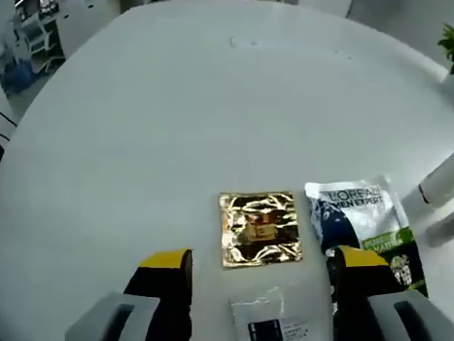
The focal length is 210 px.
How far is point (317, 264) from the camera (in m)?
0.15
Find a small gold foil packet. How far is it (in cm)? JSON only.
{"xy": [260, 220], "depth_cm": 16.5}
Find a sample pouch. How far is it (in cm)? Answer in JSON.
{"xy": [357, 214], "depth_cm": 17.4}
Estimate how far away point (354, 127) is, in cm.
25.4
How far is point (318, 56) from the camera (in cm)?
37.1
